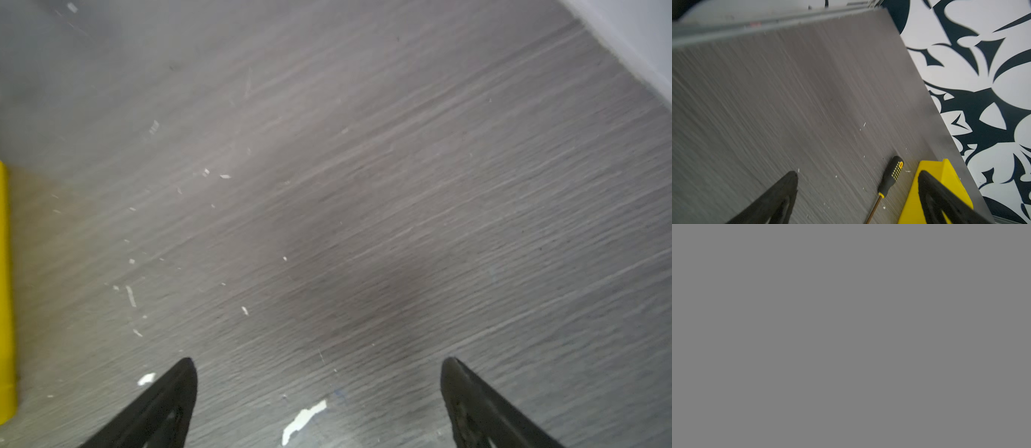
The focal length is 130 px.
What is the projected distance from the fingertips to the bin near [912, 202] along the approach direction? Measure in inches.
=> 4.6
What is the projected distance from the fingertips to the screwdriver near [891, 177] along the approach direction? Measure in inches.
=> 4.9
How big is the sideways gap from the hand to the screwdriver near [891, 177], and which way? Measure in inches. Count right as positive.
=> 3.5
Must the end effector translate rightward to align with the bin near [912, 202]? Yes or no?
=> yes
